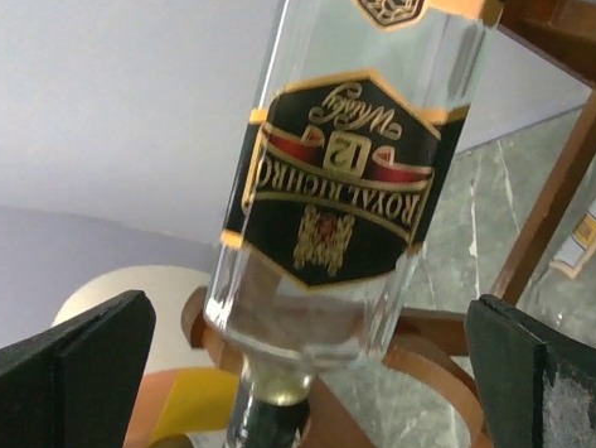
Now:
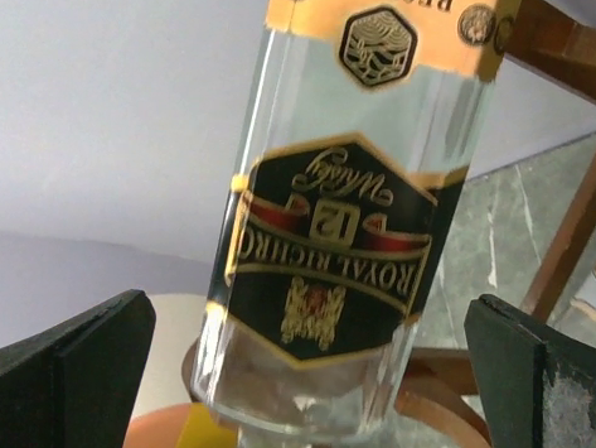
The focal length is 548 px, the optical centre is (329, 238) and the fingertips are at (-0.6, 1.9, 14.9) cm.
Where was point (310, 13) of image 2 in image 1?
out of view
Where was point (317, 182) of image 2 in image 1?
[333, 115]
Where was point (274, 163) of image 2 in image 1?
[293, 96]
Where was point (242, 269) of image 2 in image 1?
[259, 197]
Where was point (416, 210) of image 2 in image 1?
[421, 143]
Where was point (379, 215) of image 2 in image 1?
[388, 148]
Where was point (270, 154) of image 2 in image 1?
[289, 87]
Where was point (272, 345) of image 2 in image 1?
[284, 271]
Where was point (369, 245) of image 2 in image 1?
[378, 176]
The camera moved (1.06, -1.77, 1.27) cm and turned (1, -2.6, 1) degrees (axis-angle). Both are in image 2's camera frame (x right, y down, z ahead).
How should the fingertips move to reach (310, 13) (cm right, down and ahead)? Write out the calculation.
Same point in image 1: out of view, so can't triangulate
Depth by eye ≈ 13.2 cm
Right of the camera = (x − centre x) × depth ÷ focal length = (310 − 329) × 13.2 ÷ 548 = -0.5 cm
Down from the camera = (y − centre y) × depth ÷ focal length = (13 − 238) × 13.2 ÷ 548 = -5.4 cm
From the fingertips = (right, down, depth) − fingertips = (-0.5, -5.4, 13.2) − (-0.6, 1.9, 14.9) = (0.1, -7.3, -1.7) cm
If I closed now, would that point be between the fingertips? no
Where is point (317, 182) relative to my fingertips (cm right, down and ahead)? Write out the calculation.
Same point in image 1: (333, 115)
Lens distortion: small
With the camera's turn undone = (333, 115) rotated by (-1, 2.6, -1) degrees = (356, 125)
Parallax in y = 125 − 182 = -57 px
Pixels from centre = 125 − 238 = -113 px
Depth = (focal length × move down − pixels from centre × move ahead) ÷ parallax = (548 × (-1.77) − (-113) × 1.27) ÷ (-57) = (-969.96 − (-143.51)) ÷ (-57) = -826.45 ÷ (-57) = 14.5 cm
Right of the camera = (x − centre x) × depth ÷ focal length = (317 − 329) × 14.5 ÷ 548 = -0.3 cm
Down from the camera = (y − centre y) × depth ÷ focal length = (182 − 238) × 14.5 ÷ 548 = -1.5 cm
From the fingertips = (right, down, depth) − fingertips = (-0.3, -1.5, 14.5) − (-0.6, 1.9, 14.9) = (0.3, -3.4, -0.4) cm
If I closed now, would that point be between the fingertips? no
